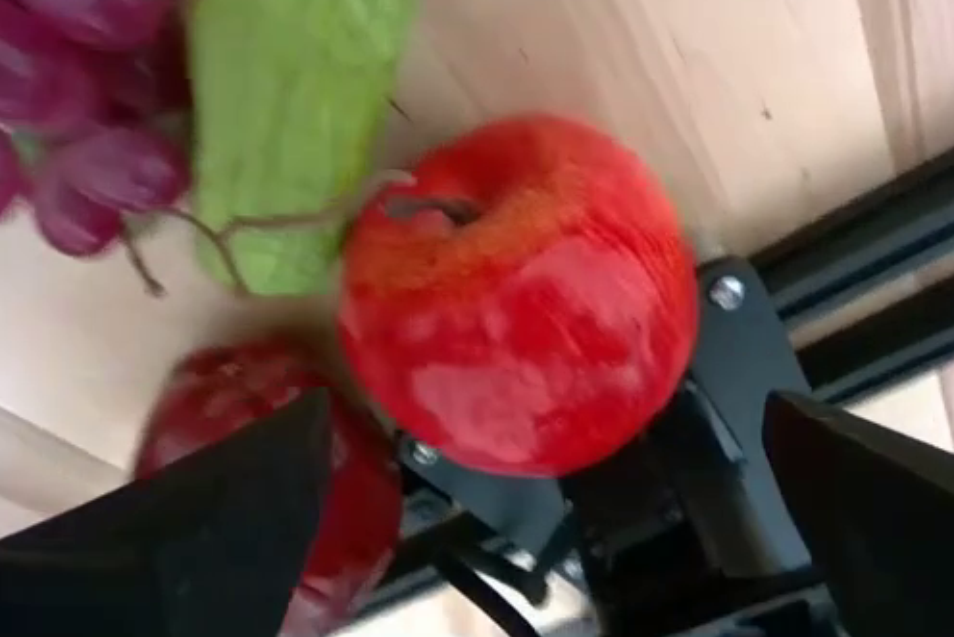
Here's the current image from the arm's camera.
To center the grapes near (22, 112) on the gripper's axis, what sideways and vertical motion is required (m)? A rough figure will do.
Left by 0.09m, up by 0.05m

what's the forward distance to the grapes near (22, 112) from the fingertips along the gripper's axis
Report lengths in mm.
About 6mm

